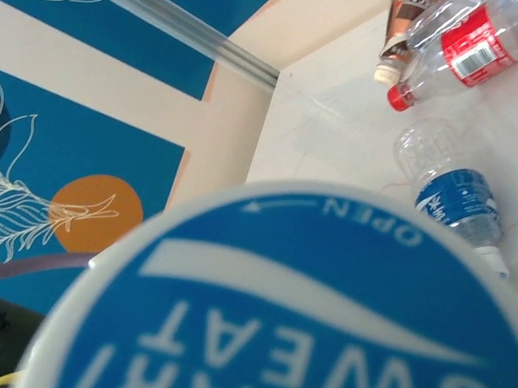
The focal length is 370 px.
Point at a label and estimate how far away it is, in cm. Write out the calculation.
Location: (476, 55)
Endpoints: (460, 23), (491, 77)
Size in pixels = sqrt((491 - 460)^2 + (77 - 23)^2) = 62 px
True size: about 5.8 cm
Distance from the camera = focal length * true size / size in pixels = 370 * 5.8 / 62 = 34.6 cm
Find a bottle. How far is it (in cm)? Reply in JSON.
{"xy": [453, 194], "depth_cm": 28.9}
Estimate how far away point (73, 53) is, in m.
0.65
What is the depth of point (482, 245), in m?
0.28
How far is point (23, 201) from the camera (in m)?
0.61
